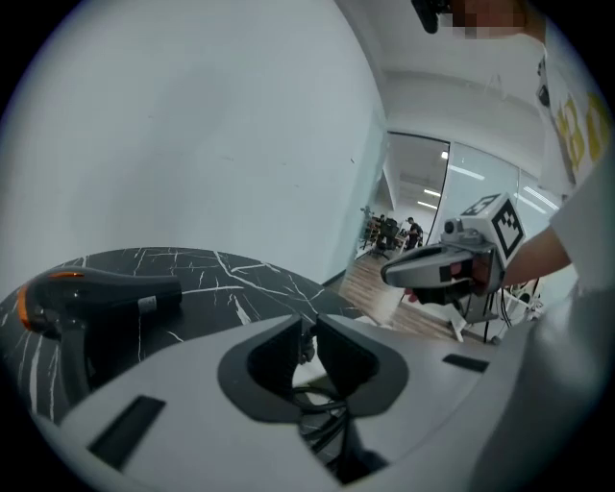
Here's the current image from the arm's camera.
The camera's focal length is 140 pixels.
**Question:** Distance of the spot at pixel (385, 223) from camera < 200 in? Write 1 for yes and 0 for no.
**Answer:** 1

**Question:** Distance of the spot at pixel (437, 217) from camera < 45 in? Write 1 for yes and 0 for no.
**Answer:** 0

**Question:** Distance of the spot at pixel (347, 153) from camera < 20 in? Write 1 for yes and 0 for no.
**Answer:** 0

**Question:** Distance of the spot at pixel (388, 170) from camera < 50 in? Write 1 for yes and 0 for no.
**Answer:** 0

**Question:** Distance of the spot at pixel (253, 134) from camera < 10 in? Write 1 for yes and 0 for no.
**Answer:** 0

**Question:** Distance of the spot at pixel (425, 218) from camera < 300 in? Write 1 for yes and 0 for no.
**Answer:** 1

